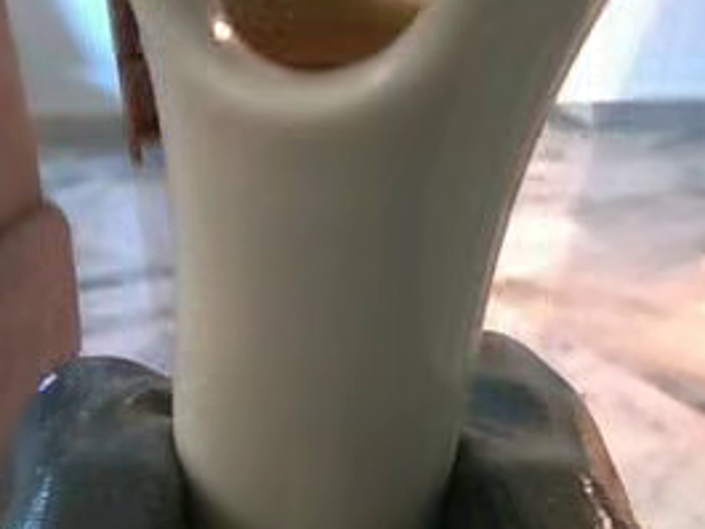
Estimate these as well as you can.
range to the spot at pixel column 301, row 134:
6 cm
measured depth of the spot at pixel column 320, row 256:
7 cm
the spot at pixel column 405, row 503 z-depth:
8 cm
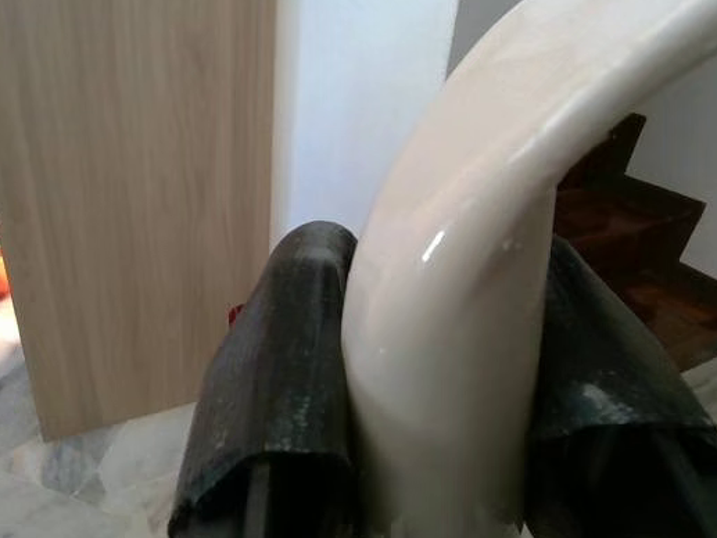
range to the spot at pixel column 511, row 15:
8 cm
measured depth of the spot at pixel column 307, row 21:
103 cm
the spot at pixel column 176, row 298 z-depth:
109 cm
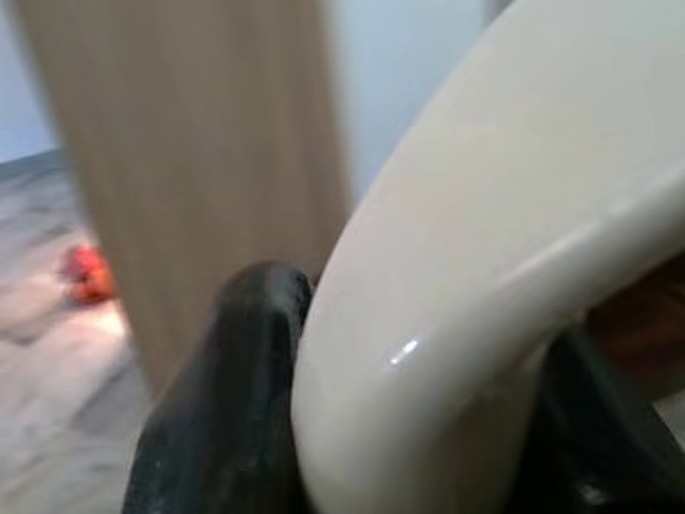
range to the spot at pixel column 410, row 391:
7 cm
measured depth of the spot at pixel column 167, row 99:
96 cm
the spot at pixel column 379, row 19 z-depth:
86 cm
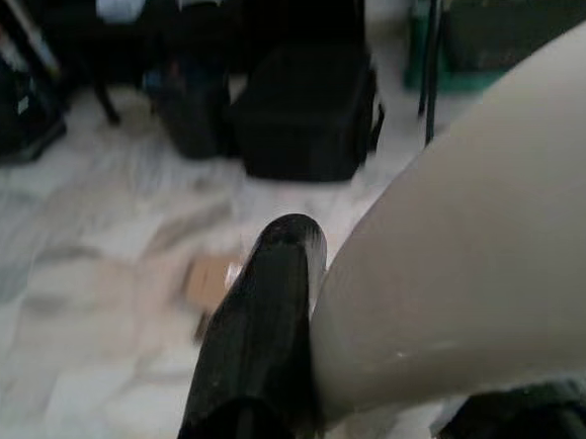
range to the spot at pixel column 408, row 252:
7 cm
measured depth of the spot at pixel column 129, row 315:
99 cm
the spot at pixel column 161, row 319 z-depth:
97 cm
